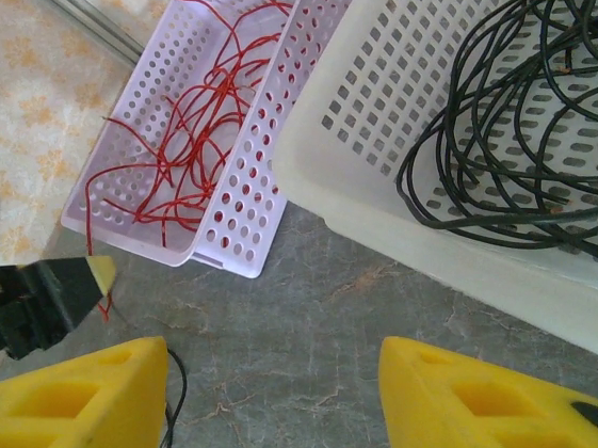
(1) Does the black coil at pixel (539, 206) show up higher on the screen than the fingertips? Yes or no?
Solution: Yes.
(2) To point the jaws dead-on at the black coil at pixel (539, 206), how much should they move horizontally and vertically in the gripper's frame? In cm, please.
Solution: right: 14.4 and down: 2.9
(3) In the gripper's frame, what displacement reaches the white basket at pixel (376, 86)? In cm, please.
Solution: right: 6.4, up: 2.3 and forward: 19.5
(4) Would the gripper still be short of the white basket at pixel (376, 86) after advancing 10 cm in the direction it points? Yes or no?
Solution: Yes.
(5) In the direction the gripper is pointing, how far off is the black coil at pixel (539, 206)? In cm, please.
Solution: 13.2
